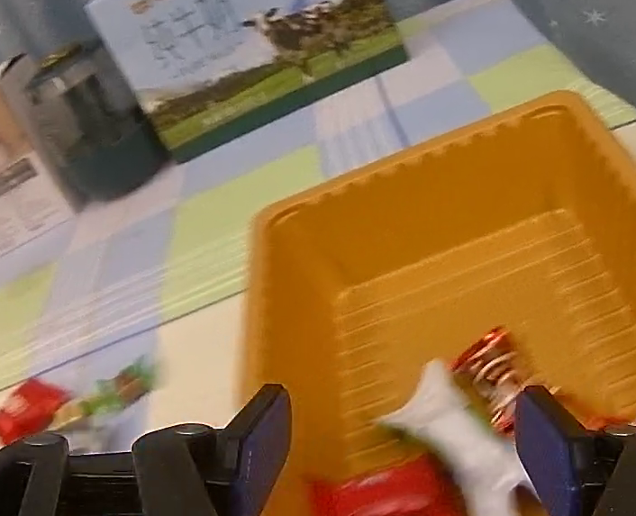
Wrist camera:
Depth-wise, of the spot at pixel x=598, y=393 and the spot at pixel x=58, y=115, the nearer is the spot at pixel x=598, y=393.
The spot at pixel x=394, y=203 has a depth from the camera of 41.3 centimetres.
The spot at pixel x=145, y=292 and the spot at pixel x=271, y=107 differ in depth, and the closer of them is the spot at pixel x=145, y=292.
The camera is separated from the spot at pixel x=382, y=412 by 35.1 centimetres.
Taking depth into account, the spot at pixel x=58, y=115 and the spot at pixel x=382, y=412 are 52.3 centimetres apart.
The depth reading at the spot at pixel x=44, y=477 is 8.1 centimetres.
